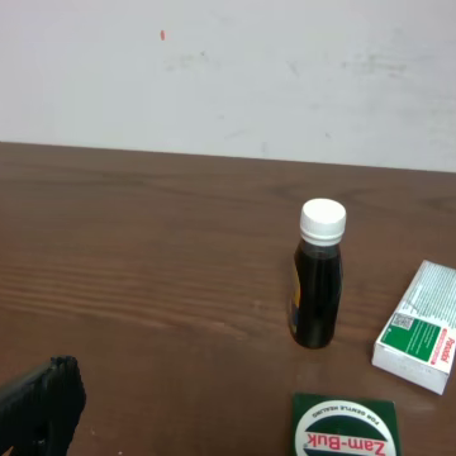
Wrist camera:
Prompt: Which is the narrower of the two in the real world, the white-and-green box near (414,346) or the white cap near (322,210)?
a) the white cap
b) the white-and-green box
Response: a) the white cap

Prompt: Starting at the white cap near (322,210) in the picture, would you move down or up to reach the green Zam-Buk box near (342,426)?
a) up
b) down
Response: b) down

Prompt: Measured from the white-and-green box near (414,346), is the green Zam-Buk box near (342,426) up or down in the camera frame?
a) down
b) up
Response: a) down

